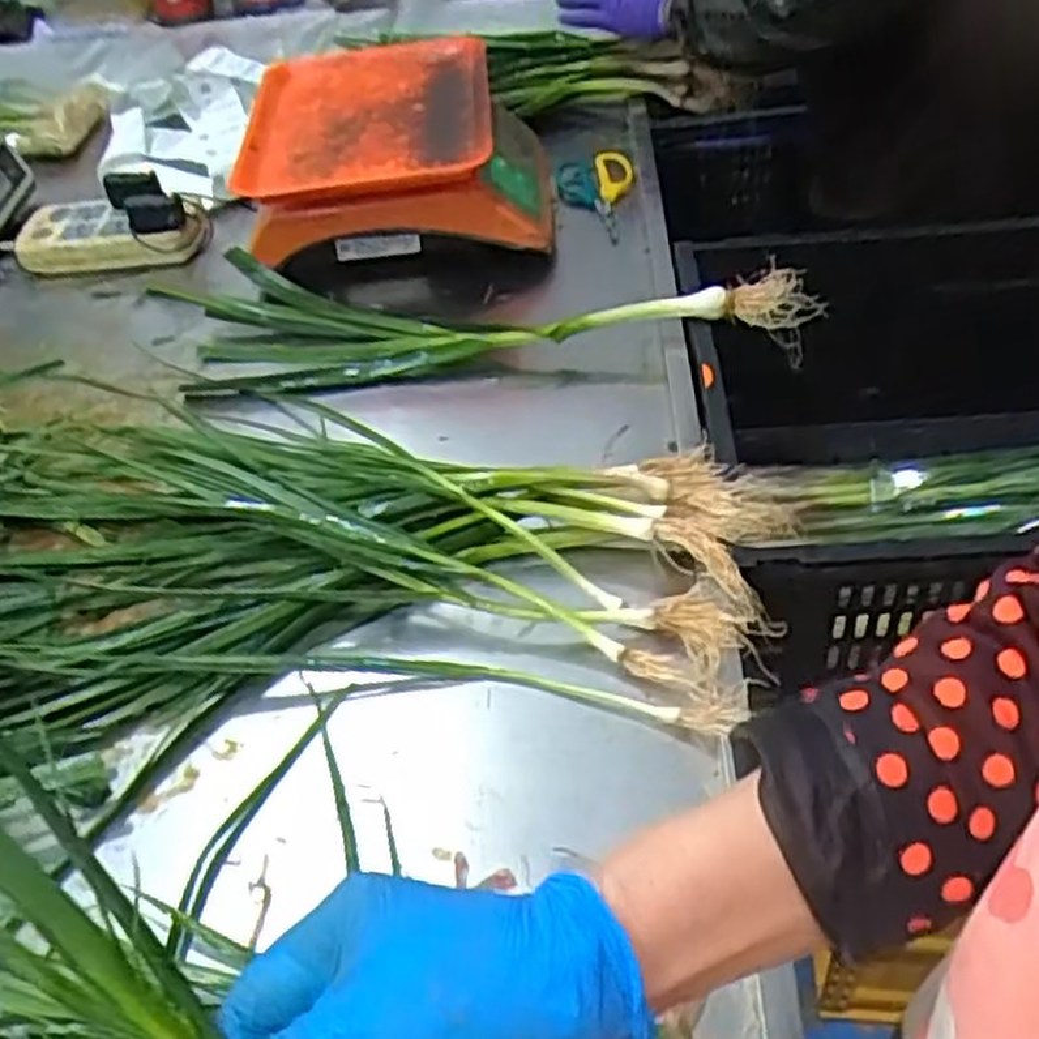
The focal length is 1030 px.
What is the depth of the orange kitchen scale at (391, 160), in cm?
98.6
